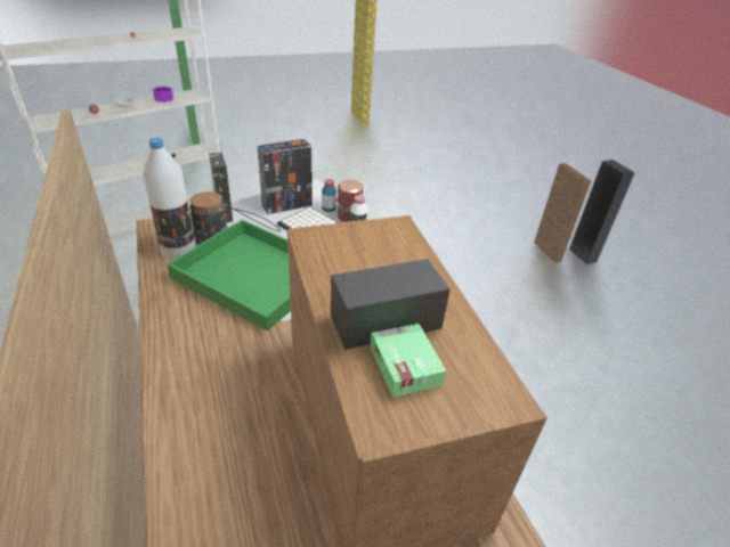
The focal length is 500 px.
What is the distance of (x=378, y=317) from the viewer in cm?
66.3

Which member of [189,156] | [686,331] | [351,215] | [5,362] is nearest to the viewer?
[5,362]

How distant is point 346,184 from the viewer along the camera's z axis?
1.449 meters

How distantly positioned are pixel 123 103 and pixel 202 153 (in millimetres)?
445

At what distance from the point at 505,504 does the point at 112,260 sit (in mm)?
1207

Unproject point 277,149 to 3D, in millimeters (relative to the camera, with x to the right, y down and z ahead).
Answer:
(-243, -345, 1401)

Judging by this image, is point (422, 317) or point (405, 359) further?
point (422, 317)

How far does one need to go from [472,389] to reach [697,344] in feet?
6.721

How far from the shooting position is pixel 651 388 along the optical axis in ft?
6.529

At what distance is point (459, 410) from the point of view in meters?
0.613

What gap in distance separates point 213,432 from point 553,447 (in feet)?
4.247

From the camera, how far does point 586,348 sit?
2.145m

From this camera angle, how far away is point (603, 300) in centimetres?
240.6

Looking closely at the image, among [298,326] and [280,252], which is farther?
[280,252]

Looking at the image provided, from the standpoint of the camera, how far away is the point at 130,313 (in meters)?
1.576

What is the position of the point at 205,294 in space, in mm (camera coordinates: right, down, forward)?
(-376, 50, 1187)

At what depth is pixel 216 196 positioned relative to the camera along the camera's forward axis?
1.322 metres
